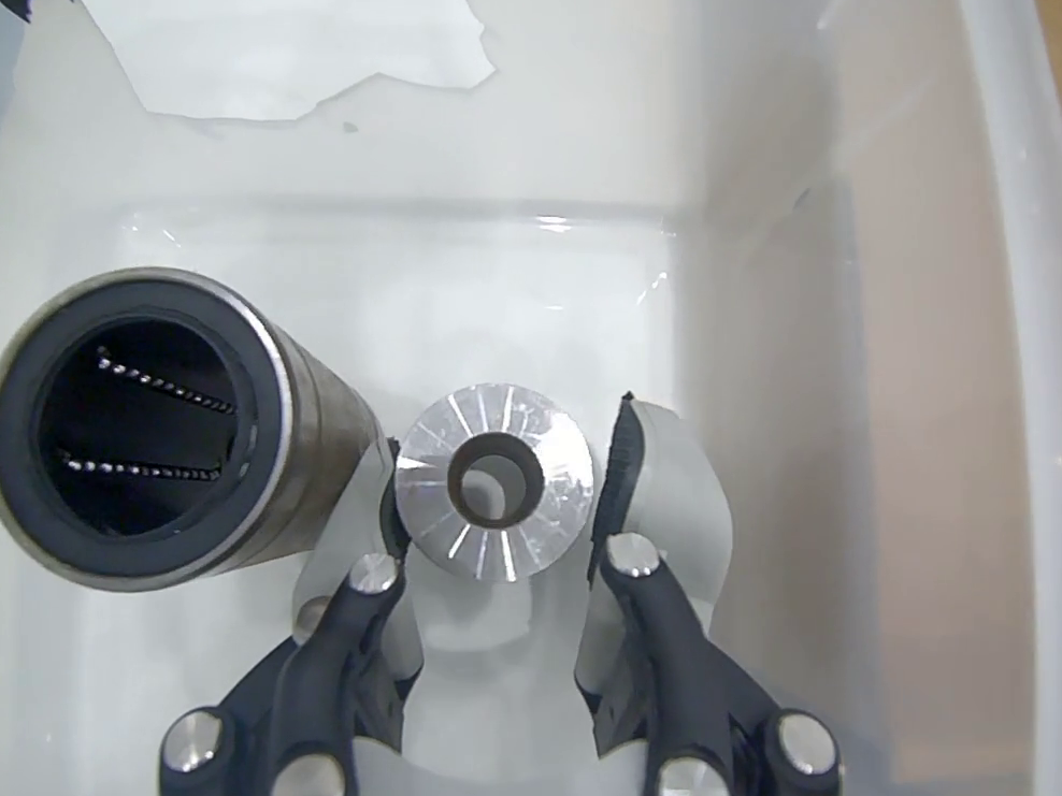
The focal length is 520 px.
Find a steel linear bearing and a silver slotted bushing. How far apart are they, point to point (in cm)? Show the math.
Steel linear bearing: at (284, 456), depth ≈ 8.1 cm
Silver slotted bushing: at (542, 525), depth ≈ 9.7 cm
Offset in the image plane ≈ 4.3 cm
Depth offset = 9.7 - 8.1 = 1.6 cm
Distance = sqrt(offset in the image plane^2 + depth offset^2) = sqrt(4.3^2 + 1.6^2) = 4.6 cm
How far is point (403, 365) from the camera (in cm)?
15.2
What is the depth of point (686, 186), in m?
0.14
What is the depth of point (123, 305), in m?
0.08
